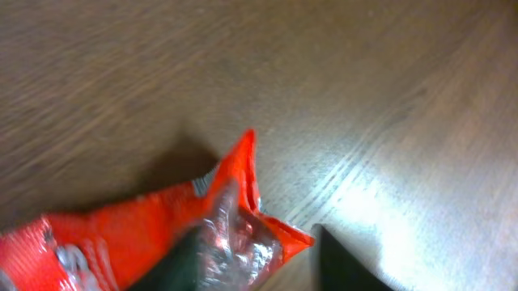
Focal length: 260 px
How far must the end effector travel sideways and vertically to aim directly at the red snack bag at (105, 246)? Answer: 3.1 inches to the left, 1.3 inches down
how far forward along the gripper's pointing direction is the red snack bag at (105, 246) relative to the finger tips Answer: 1.1 inches
